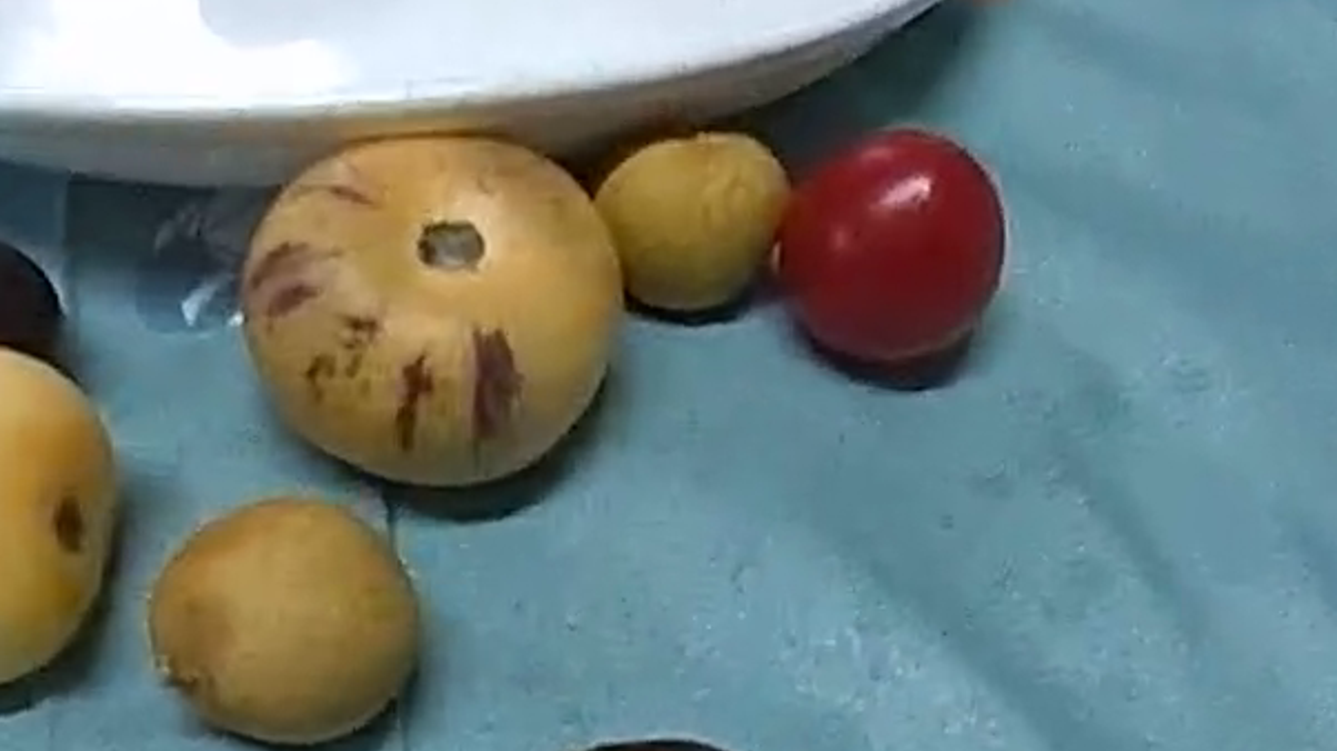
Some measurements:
> If I put my fingers on the right side of the red fruit near (891,247), from the camera's view, are they between the red fruit near (891,247) and the large speckled yellow fruit near (431,309)?
no
> To move the large speckled yellow fruit near (431,309) onto the spot of the red fruit near (891,247) by the shortest path, which way does it go in the image, right or left?
right
